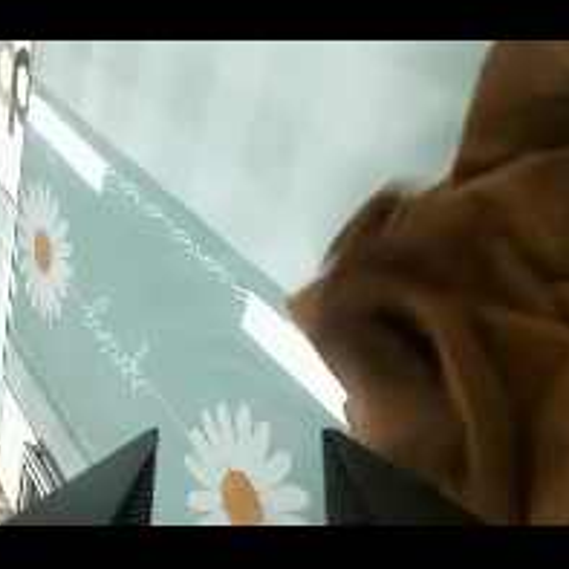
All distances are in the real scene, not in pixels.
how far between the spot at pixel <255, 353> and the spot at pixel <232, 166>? About 10.4cm
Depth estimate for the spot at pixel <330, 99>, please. About 30.7cm
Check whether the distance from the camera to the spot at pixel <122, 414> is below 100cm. Yes
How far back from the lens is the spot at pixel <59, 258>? About 56.9cm
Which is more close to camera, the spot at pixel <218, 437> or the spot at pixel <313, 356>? The spot at pixel <313, 356>
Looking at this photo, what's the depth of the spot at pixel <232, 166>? About 36.6cm
